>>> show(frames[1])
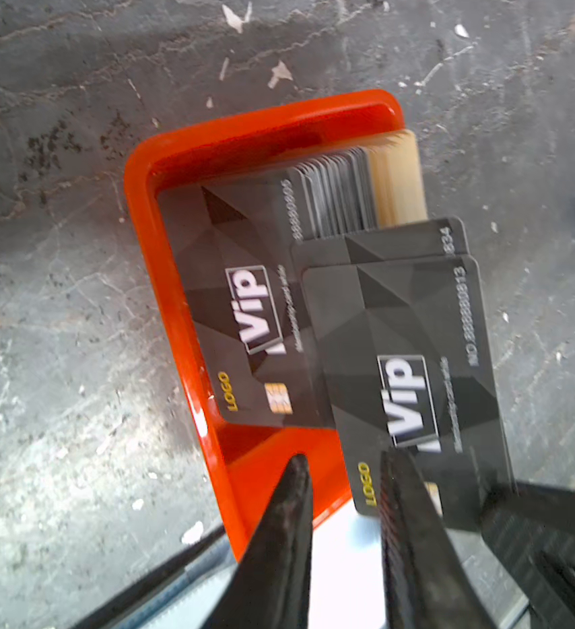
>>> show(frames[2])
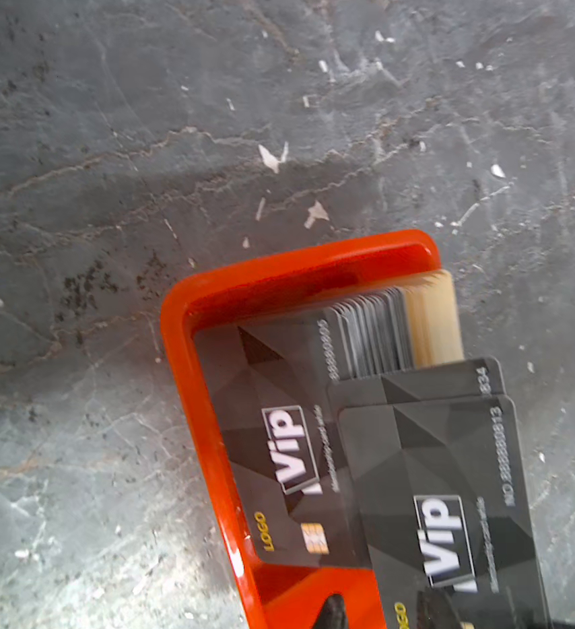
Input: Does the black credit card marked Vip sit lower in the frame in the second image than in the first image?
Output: yes
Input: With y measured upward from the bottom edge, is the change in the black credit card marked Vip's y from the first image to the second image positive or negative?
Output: negative
